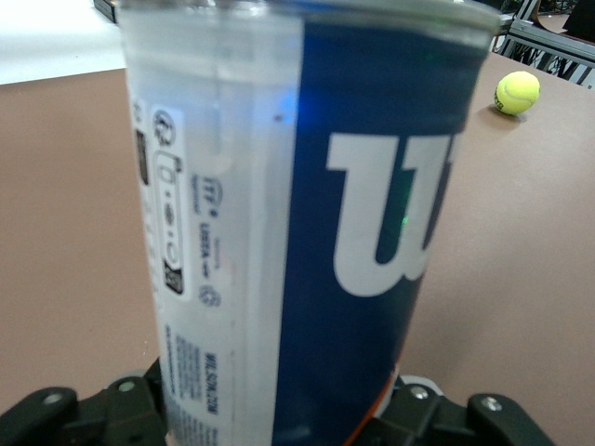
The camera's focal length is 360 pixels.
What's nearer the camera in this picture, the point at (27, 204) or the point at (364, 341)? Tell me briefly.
That would be the point at (364, 341).
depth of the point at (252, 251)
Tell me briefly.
Looks like 6.6 centimetres.
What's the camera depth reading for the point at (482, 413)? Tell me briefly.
9.8 centimetres from the camera.
